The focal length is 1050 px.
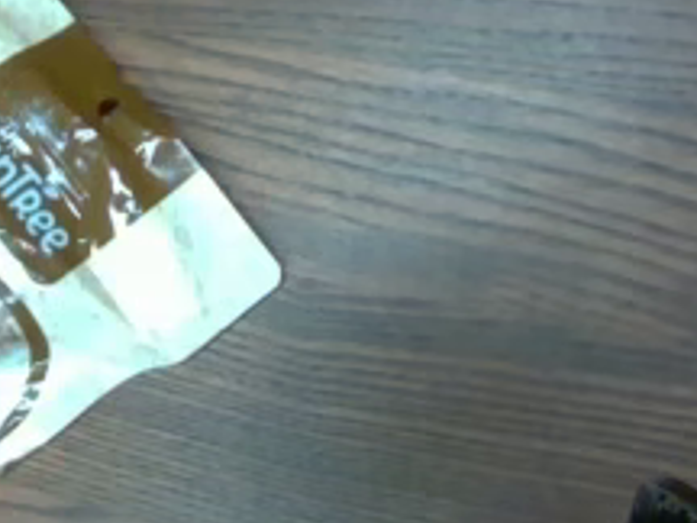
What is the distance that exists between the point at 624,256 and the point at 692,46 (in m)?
0.067

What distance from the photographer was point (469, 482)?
0.350 metres

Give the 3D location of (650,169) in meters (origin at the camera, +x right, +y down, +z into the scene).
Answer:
(0.088, -0.029, 0.344)

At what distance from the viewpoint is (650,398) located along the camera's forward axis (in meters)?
0.346

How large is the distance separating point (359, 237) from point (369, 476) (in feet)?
0.249

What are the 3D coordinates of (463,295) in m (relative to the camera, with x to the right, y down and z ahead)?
(0.034, 0.010, 0.348)

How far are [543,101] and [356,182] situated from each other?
63 millimetres

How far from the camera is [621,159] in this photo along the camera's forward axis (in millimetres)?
344

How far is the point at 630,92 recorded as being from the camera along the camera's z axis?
34.3cm

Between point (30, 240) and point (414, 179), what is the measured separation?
0.126m

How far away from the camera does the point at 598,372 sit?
34.7 cm

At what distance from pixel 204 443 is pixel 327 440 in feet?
0.132

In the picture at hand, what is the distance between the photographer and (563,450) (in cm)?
34.8

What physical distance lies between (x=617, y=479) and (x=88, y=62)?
8.32 inches

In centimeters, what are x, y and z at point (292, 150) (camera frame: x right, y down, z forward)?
(-1.9, -3.7, 35.0)

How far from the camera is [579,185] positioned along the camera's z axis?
1.133ft

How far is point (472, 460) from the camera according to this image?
0.350 metres

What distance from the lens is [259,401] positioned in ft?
1.160
